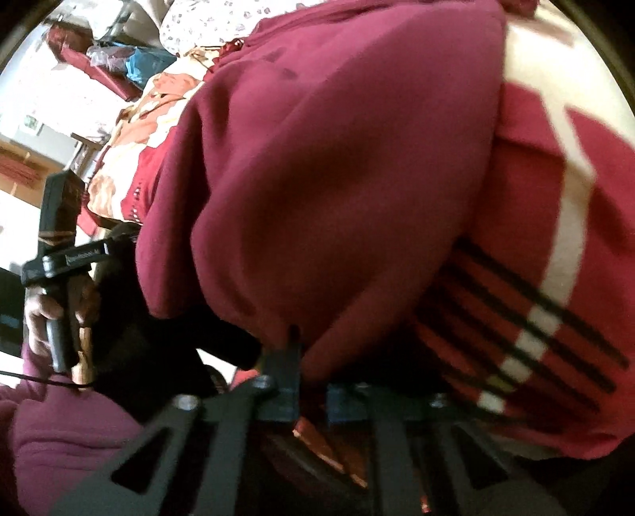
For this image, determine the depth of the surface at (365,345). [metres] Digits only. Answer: 0.078
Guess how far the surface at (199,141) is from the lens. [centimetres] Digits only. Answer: 12.9
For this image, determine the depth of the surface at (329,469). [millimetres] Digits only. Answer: 200
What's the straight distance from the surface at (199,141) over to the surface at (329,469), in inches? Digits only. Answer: 12.7
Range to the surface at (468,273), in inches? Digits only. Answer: 2.4
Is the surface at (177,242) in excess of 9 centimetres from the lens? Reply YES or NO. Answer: YES
